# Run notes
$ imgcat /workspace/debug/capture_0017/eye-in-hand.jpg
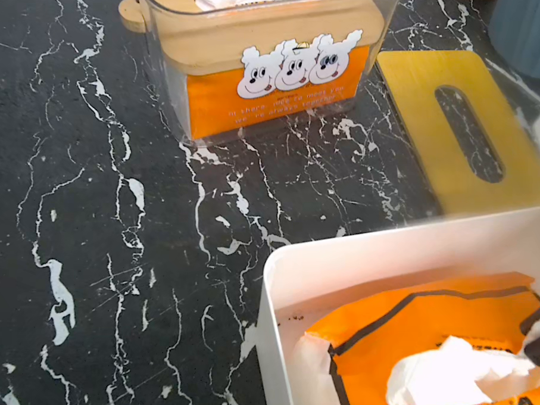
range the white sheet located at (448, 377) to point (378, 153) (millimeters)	212
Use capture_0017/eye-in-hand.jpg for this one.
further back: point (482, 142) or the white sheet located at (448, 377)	point (482, 142)
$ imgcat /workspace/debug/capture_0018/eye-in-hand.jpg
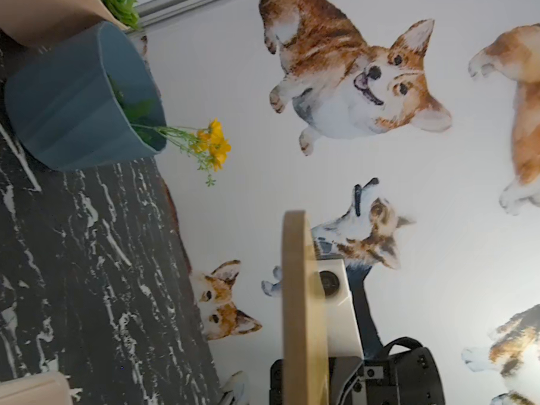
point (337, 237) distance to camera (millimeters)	770
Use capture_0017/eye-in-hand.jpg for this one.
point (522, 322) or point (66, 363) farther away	point (66, 363)
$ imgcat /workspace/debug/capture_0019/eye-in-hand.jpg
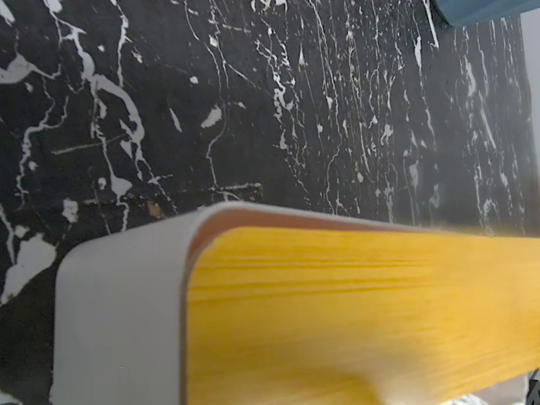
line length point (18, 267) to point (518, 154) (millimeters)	597
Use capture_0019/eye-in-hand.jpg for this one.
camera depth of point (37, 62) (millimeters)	153
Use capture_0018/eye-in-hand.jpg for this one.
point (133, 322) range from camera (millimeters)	540
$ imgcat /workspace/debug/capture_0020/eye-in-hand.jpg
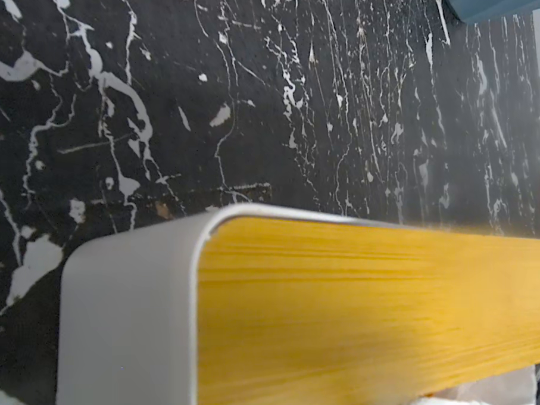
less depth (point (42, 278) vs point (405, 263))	point (405, 263)
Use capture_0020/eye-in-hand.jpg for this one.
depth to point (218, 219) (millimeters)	84
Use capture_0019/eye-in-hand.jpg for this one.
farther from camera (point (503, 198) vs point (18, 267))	point (503, 198)
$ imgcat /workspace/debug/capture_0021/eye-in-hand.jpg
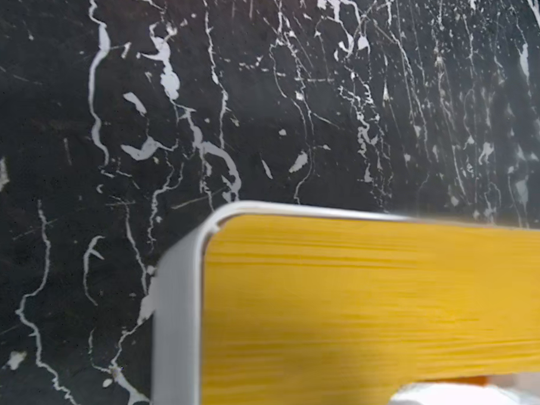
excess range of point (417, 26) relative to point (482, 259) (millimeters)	155
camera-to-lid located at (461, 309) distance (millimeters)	114
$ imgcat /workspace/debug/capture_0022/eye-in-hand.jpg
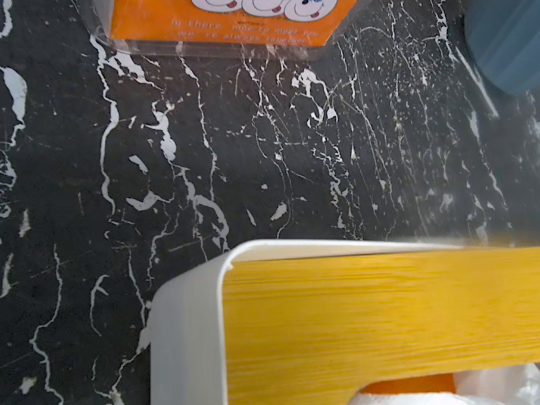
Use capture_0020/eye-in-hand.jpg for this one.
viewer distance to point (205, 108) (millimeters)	190
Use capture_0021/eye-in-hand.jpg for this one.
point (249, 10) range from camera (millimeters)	224
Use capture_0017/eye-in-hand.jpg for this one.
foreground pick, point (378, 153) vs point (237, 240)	point (237, 240)
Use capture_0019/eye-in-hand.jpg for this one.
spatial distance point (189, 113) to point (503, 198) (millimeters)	440
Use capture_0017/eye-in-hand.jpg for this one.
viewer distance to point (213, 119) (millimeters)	306
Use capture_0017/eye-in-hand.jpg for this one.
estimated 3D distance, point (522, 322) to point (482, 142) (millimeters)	220
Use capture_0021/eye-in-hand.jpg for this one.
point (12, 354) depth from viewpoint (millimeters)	156
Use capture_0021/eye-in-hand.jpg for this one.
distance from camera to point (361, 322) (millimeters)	105
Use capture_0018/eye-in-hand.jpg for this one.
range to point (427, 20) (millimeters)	769
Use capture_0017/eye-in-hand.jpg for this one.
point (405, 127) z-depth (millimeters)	356
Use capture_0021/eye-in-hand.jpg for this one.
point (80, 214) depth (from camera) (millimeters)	174
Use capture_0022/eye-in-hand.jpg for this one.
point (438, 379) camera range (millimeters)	154
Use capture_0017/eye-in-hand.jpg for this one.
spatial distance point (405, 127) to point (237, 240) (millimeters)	185
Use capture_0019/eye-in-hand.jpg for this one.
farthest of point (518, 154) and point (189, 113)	point (518, 154)
